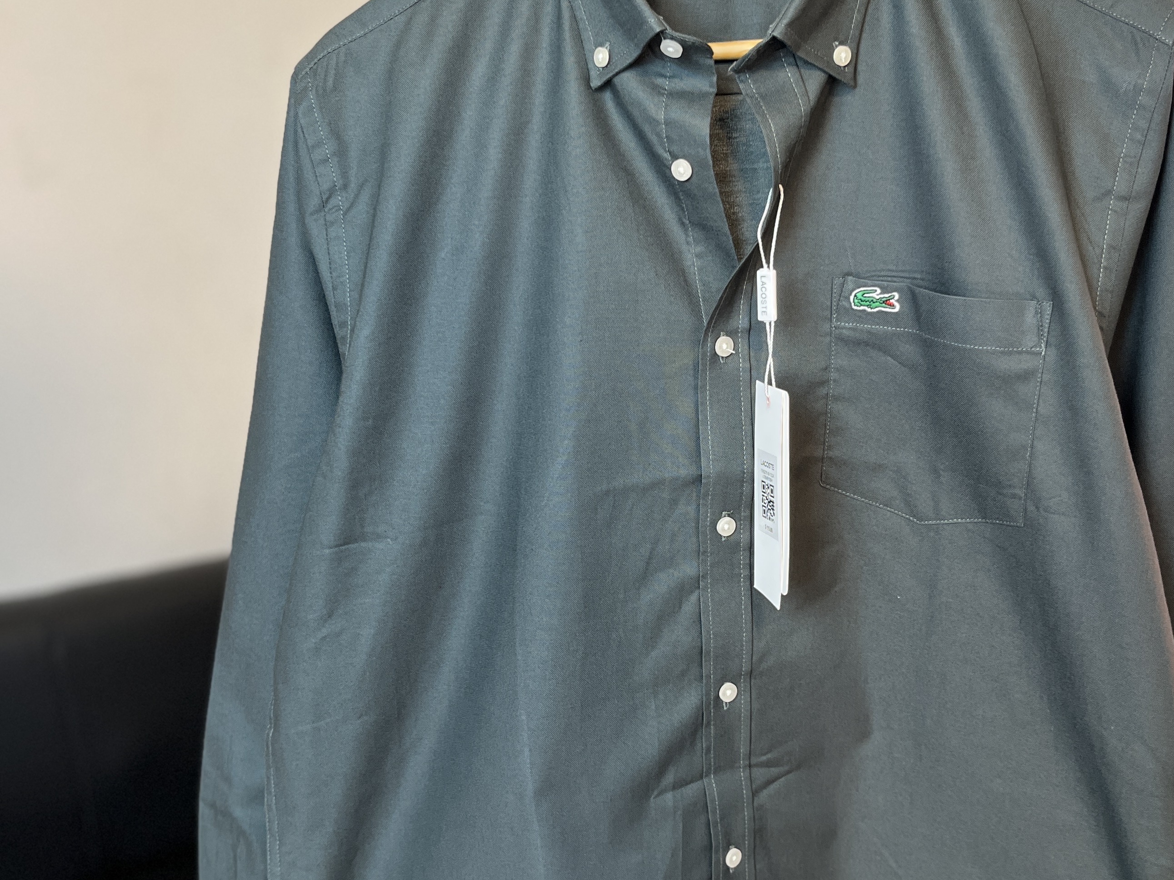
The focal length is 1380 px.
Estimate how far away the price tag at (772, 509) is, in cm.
73.2
